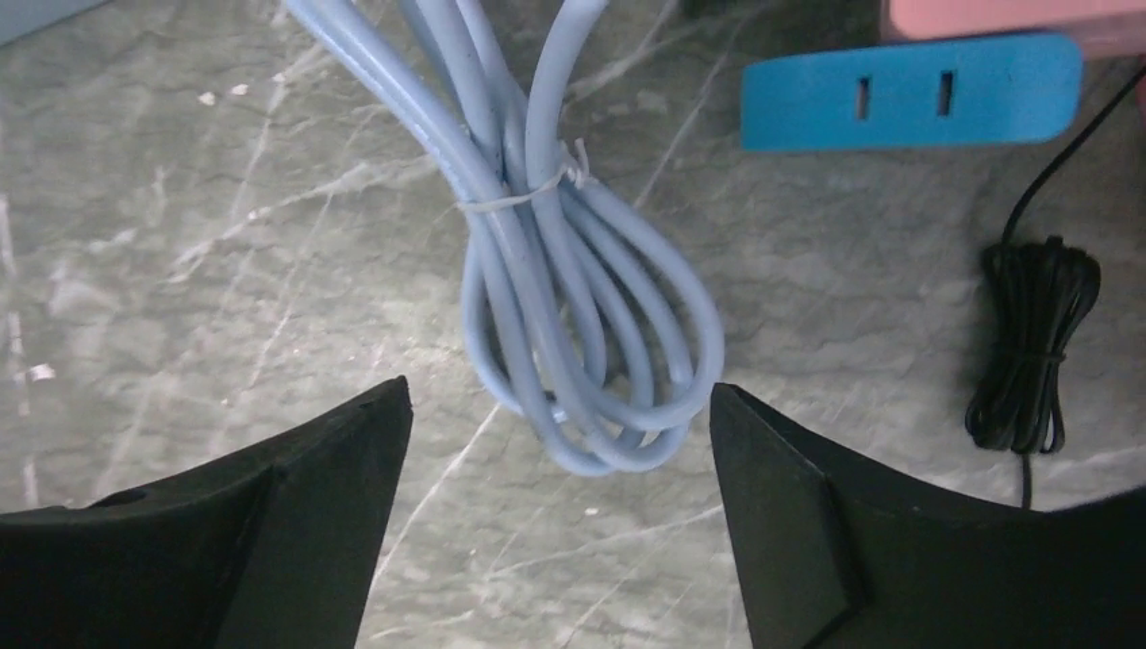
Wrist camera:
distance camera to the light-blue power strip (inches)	3.8
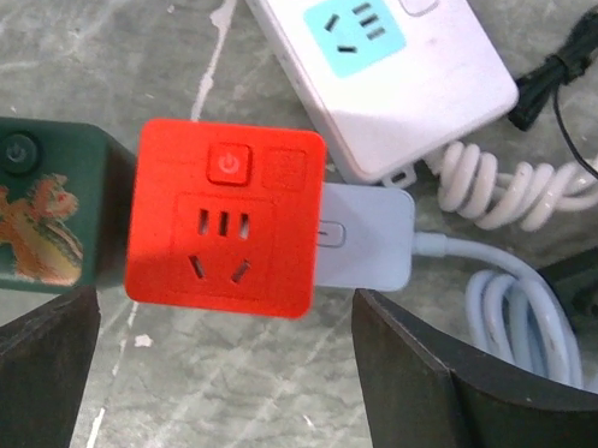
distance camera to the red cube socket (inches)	6.4
